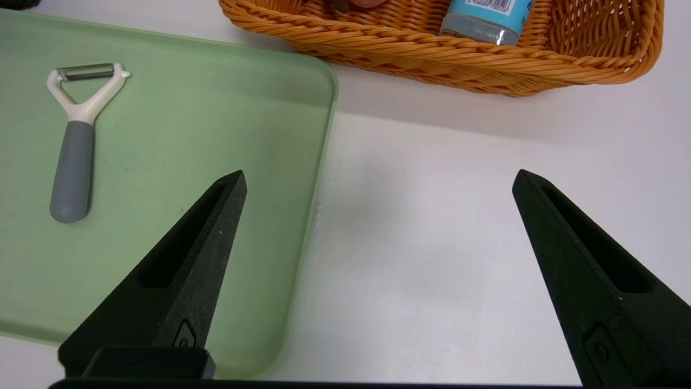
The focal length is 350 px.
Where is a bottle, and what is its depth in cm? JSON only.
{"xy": [488, 20], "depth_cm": 24.5}
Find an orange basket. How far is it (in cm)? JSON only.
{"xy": [591, 39], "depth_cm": 26.4}
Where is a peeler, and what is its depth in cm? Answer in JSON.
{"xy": [70, 184], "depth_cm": 27.6}
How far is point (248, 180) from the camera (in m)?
0.294
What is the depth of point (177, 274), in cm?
7.5
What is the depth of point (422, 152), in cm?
30.0
